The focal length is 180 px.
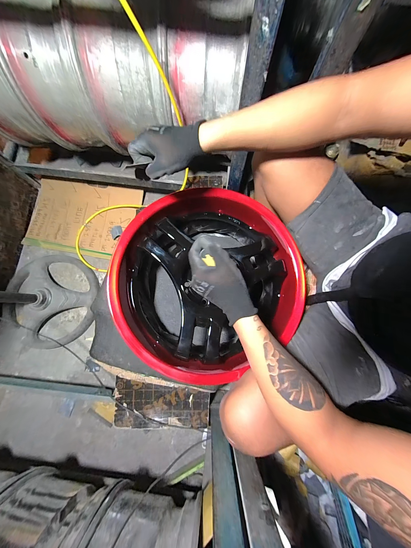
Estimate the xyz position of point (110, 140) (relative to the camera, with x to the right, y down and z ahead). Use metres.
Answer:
(-0.324, -0.458, 0.627)

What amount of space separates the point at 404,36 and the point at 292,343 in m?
0.603

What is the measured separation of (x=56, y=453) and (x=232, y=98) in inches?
54.08

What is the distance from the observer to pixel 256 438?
0.983 feet

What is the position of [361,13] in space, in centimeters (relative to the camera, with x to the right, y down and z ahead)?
(25.6, -42.9, 30.1)

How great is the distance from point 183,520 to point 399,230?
81.9cm

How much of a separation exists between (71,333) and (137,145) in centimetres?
83.8

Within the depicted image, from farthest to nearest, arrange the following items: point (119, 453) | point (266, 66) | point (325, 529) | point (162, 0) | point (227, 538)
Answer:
1. point (119, 453)
2. point (325, 529)
3. point (162, 0)
4. point (266, 66)
5. point (227, 538)

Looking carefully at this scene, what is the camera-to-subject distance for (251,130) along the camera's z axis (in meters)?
0.298

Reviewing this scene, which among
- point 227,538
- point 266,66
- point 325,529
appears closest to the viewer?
point 227,538

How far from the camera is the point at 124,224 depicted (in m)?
0.905

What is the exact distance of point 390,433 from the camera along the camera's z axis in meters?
0.207

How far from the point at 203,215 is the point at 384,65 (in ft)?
1.316

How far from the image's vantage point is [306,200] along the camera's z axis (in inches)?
15.65

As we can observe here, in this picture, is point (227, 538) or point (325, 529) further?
point (325, 529)

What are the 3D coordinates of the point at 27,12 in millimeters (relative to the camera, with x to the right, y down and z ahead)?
(-435, -636, 446)

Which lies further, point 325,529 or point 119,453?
point 119,453

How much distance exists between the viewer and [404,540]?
0.171 meters

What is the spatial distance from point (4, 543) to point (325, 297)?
2.788 feet

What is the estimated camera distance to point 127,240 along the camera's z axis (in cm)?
44.8

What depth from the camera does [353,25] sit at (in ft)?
1.032

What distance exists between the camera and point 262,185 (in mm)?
441
